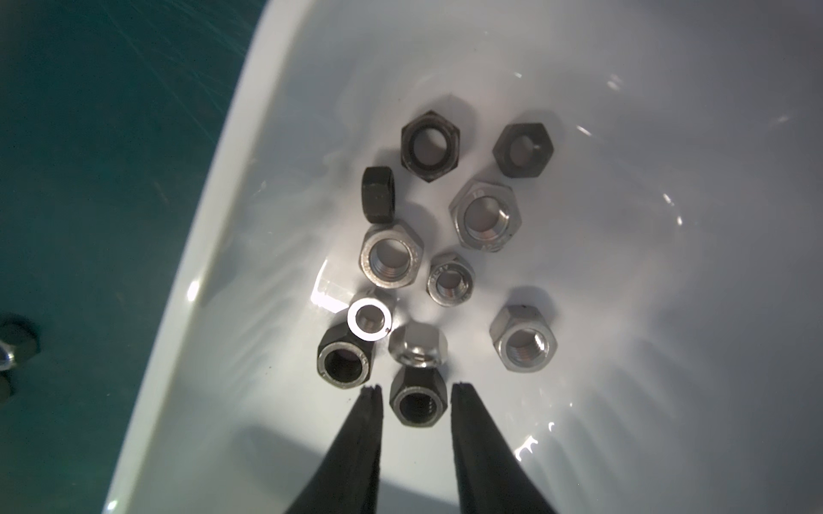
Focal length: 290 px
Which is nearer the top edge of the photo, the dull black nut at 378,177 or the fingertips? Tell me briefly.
The dull black nut at 378,177 is nearer the top of the photo than the fingertips.
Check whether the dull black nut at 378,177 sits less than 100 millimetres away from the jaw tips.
Yes
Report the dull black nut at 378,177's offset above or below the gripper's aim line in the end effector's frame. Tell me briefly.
You'd move 63 millimetres up.
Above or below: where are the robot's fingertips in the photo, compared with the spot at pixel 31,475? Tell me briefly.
The robot's fingertips appear above the spot at pixel 31,475 in the photo.
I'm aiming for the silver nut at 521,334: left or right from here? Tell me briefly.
Looks like right.
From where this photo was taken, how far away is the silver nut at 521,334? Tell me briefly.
Roughly 127 millimetres.
